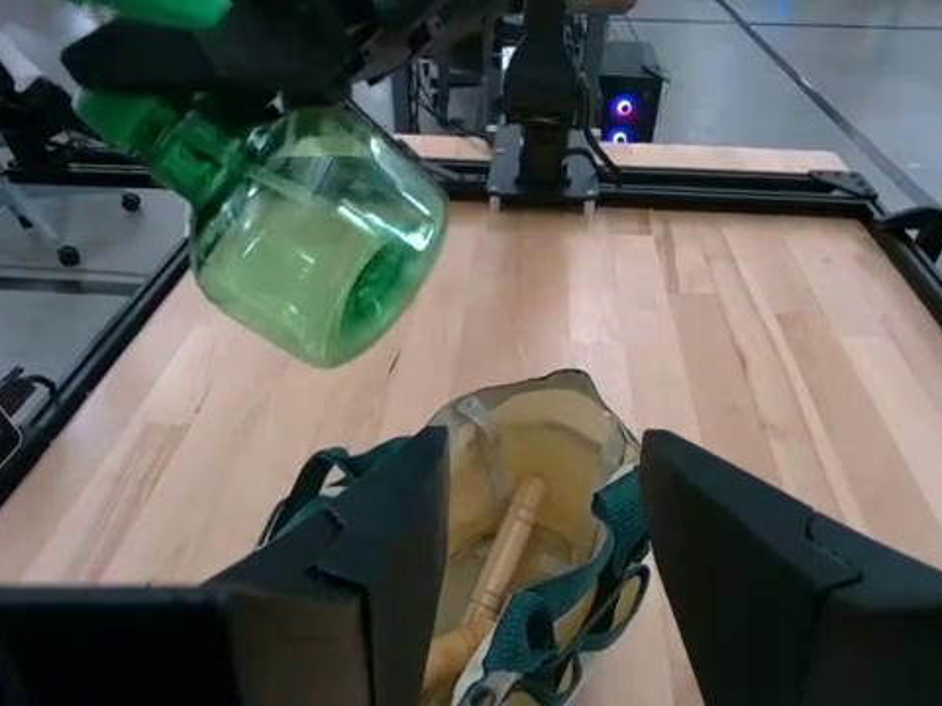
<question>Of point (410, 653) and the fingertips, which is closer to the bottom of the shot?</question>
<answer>Point (410, 653) is nearer the bottom of the shot than the fingertips.</answer>
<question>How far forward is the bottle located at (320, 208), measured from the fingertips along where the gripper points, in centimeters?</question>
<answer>Something like 11 cm.</answer>
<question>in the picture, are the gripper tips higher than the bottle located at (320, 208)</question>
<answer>No.</answer>
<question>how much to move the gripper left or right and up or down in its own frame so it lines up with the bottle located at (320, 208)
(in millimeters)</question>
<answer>The gripper should go 67 mm to the left and 27 mm up.</answer>
